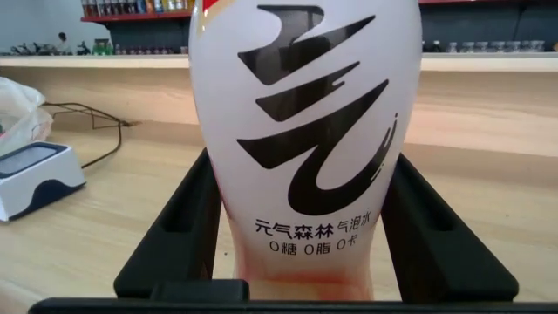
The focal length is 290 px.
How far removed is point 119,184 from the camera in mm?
451

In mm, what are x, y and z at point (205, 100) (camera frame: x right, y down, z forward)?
(-20, -15, 77)

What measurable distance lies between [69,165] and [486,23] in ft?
6.448

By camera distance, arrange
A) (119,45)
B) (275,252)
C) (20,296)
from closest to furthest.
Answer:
(275,252) → (20,296) → (119,45)

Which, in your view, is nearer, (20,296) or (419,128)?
(20,296)

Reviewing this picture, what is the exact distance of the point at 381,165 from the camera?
8.2cm

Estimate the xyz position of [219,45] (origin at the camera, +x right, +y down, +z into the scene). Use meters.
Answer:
(-0.014, -0.026, 0.067)

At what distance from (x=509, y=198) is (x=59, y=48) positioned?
14.294 feet

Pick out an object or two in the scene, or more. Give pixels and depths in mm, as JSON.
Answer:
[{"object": "bottle", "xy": [305, 131], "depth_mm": 71}]

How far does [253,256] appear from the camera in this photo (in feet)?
0.323

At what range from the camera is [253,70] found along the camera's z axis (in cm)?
6.5

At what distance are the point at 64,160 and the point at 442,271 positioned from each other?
0.496 metres

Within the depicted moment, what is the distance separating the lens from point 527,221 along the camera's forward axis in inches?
13.23

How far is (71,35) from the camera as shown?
324.8 cm

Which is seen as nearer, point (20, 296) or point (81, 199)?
point (20, 296)

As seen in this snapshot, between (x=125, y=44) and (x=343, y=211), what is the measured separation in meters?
2.465

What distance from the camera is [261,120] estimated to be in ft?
0.233

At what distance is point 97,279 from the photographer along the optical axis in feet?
0.908
